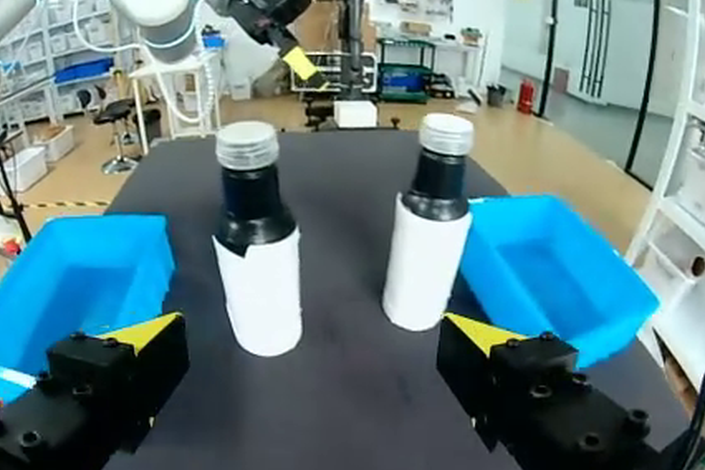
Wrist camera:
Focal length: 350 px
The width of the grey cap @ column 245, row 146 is 3.6 centimetres.
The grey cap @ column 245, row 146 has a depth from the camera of 20.0 centimetres.
